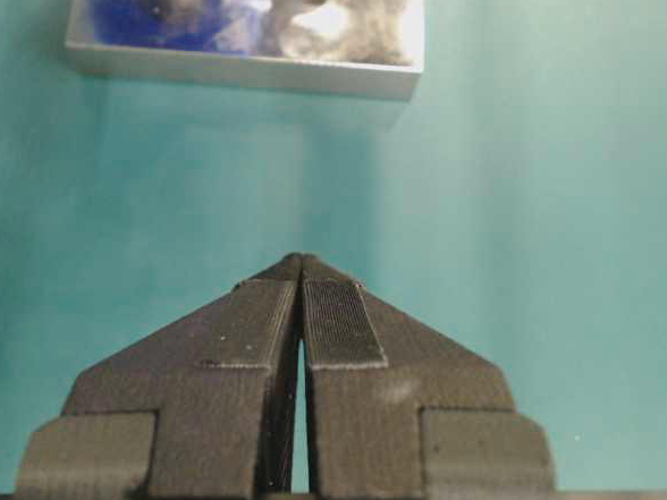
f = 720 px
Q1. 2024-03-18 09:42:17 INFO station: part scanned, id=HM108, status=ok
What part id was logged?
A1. HM108

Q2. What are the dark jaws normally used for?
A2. They are normally used for gripping and picking up objects.

Q3. Where along the depth axis is the spot at (202, 338), counting from the camera? Roughly is fine.
A3. Close to 98mm.

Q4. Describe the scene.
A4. A pair of dark, tapered gripper fingers points up from the bottom of the photo, with their tips together. Beyond them, a shiny silver block with blue and bright reflections on top is partly cut off by the top edge. Both are seen against a plain teal surface.

Q5. Quick one: depth of the spot at (56, 185)? Roughly is fine.
A5. 296mm from the camera.

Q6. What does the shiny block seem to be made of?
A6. Polished metal, by the look of it.

Q7. From the camera's point of view, is the spot at (379, 472) or the point at (251, 64) farther away?
A7. Farther: the point at (251, 64)

